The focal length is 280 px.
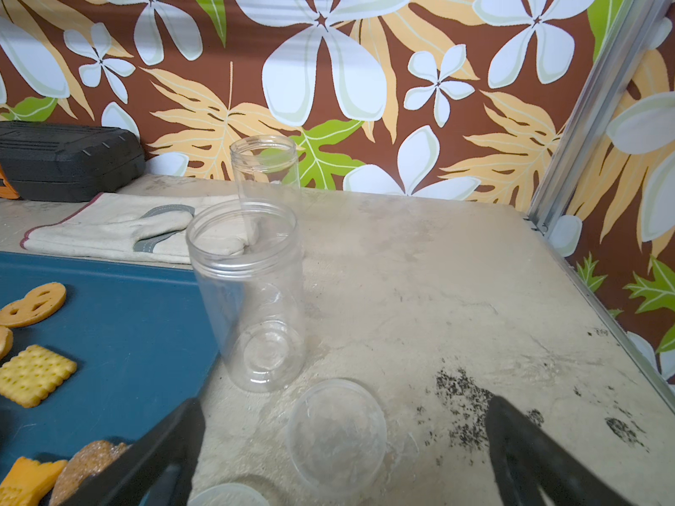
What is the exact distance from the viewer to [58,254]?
12.67 inches

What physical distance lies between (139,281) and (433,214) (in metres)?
0.384

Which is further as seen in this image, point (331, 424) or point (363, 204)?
point (363, 204)

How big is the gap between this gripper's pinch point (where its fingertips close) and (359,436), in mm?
118

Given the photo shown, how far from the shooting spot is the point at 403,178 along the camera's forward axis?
0.485 m

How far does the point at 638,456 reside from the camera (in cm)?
18.8

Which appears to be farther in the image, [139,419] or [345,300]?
[345,300]

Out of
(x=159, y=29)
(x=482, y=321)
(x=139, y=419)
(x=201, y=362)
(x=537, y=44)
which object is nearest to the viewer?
(x=139, y=419)

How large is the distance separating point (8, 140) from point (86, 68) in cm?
14.5

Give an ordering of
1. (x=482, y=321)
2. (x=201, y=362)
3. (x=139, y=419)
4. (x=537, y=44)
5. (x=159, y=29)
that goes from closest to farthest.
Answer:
(x=139, y=419) → (x=201, y=362) → (x=482, y=321) → (x=537, y=44) → (x=159, y=29)

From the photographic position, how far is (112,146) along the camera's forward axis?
431 millimetres

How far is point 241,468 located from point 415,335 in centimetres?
16.3

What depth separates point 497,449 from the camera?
88 millimetres

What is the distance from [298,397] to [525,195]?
0.479 metres

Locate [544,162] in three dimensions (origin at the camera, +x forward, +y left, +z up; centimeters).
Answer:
(44.6, -32.9, 13.5)

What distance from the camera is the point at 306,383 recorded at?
220 millimetres

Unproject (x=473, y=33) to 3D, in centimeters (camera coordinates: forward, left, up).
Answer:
(36.8, -17.9, 26.9)

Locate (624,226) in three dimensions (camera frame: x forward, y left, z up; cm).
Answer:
(34.4, -35.5, 3.1)

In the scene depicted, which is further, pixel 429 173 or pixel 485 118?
pixel 429 173

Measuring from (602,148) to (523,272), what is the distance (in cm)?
22.3

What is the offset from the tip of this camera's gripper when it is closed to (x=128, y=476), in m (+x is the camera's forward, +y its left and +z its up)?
(-0.031, 0.049, 0.004)

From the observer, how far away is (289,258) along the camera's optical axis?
16.1cm

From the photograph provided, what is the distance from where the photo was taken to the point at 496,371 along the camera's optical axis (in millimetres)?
233

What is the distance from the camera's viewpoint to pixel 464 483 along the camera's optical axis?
6.84 inches

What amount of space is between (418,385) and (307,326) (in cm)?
10.5

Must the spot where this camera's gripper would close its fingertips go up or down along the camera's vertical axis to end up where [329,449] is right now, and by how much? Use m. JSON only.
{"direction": "down", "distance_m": 0.069}

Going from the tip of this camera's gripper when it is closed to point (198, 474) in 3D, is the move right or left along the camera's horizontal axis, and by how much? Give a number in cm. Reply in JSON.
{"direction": "left", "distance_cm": 8.6}
